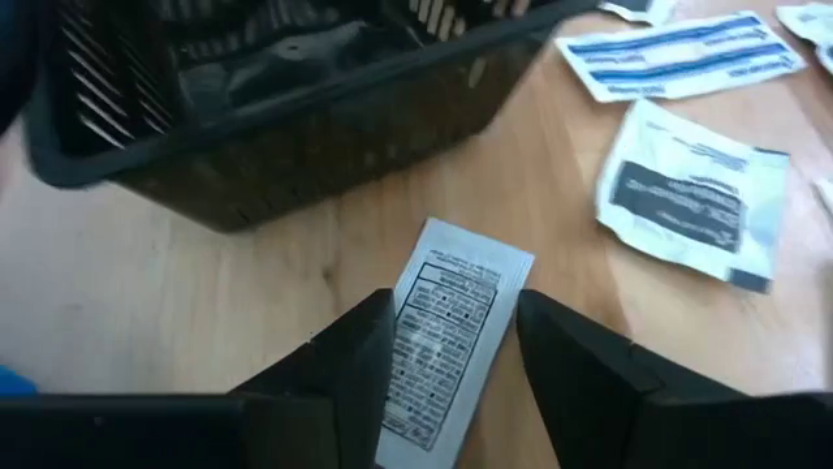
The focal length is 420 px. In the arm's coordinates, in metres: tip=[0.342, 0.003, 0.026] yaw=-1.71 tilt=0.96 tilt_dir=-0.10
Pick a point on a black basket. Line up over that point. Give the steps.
Black basket: at (241, 136)
Going straight down, the gripper lands at: (458, 315)
Offset right in the picture ~ -0.036 m
Offset up in the picture ~ 0.008 m
Picture right, in the arm's axes = (cos(yaw), sin(yaw)) = (cos(-1.71), sin(-1.71)) = (-0.139, -0.990)
Picture up, in the arm's axes = (-sin(yaw), cos(yaw)) = (0.990, -0.139)
Move = offset right * picture right + offset up * picture up = -0.036 * (-0.139, -0.990) + 0.008 * (0.990, -0.139) = (0.013, 0.035) m
New position = tip + move = (0.342, 0.003) + (0.013, 0.035) = (0.355, 0.038) m
Length of the move = sqrt(0.013**2 + 0.035**2) = 0.037 m
Lined up already (within 0.02 m)? 0.037 >= 0.02, so no
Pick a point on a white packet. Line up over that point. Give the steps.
White packet: at (690, 190)
Going straight down, the gripper lands at: (458, 315)
Offset right in the picture ~ 0.073 m
Offset up in the picture ~ 0.039 m
Picture right, in the arm's axes = (cos(yaw), sin(yaw)) = (cos(-1.71), sin(-1.71)) = (-0.139, -0.990)
Picture up, in the arm's axes = (-sin(yaw), cos(yaw)) = (0.990, -0.139)
Move = offset right * picture right + offset up * picture up = 0.073 * (-0.139, -0.990) + 0.039 * (0.990, -0.139) = (0.028, -0.078) m
New position = tip + move = (0.342, 0.003) + (0.028, -0.078) = (0.370, -0.075) m
Length of the move = sqrt(0.028**2 + (-0.078)**2) = 0.083 m
Lined up already (within 0.02 m)? 0.083 >= 0.02, so no
